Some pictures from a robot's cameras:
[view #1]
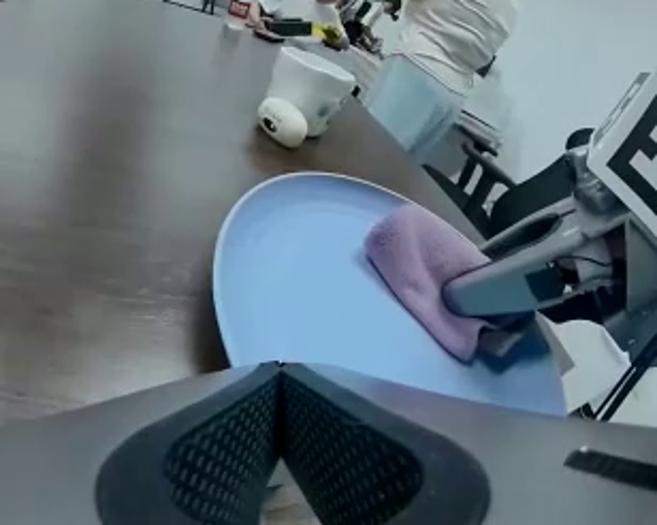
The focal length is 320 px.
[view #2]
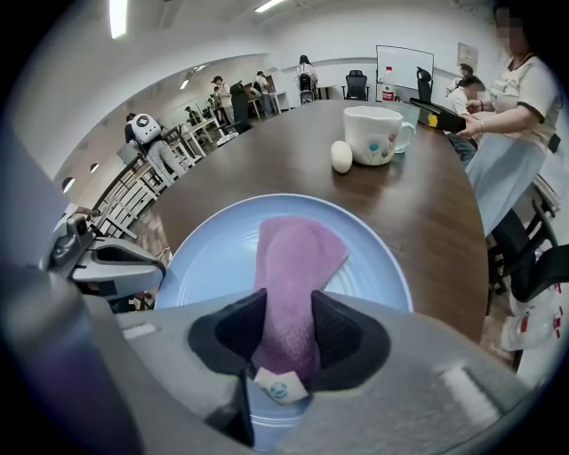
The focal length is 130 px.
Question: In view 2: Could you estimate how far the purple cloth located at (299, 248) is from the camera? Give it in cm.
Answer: roughly 10.6 centimetres

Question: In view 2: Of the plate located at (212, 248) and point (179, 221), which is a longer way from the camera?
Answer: point (179, 221)

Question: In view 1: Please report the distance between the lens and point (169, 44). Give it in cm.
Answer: roughly 44.7 centimetres

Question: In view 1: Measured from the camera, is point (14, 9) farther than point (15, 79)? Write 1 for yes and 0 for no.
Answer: 1

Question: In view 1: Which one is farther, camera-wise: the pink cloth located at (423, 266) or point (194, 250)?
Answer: the pink cloth located at (423, 266)

